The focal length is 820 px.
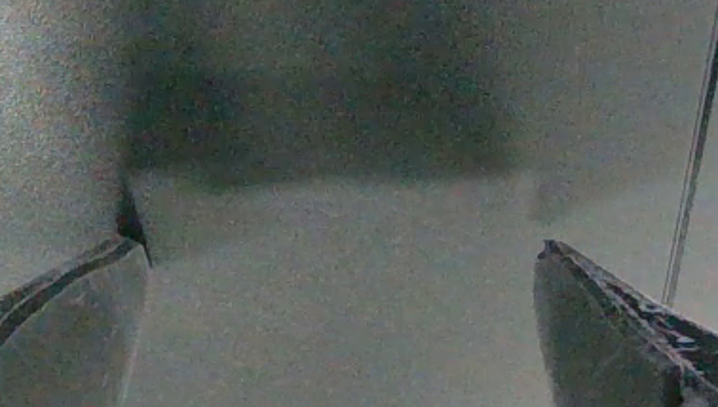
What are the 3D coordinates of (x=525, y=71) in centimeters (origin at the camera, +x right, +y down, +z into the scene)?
(2.8, -2.2, 13.5)

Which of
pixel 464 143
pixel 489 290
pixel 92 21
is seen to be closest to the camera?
pixel 92 21

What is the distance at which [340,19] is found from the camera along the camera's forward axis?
125 millimetres

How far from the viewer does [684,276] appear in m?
0.18

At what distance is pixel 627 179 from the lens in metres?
0.15

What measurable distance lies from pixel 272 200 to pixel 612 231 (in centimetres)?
6.8

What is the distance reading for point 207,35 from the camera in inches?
4.88

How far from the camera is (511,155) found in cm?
14.7

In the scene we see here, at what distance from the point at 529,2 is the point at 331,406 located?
4.25 inches

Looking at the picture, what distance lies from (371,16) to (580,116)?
43 mm

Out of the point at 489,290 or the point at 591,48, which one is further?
the point at 489,290

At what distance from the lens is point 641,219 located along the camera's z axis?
0.533ft

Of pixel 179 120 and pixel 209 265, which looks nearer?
pixel 179 120

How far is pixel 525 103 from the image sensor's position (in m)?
0.14

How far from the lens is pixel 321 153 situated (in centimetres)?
14.2

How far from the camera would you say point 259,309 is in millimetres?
168

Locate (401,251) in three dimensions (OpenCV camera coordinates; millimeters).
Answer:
(8, 9, 161)

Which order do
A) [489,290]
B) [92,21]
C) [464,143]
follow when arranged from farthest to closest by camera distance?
[489,290]
[464,143]
[92,21]

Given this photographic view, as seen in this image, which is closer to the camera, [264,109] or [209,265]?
[264,109]

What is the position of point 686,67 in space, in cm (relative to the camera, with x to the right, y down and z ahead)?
(5.6, -2.3, 13.8)

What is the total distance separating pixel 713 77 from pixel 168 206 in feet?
0.32

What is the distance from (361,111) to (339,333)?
58 millimetres

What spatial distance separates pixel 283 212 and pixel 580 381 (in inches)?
2.38
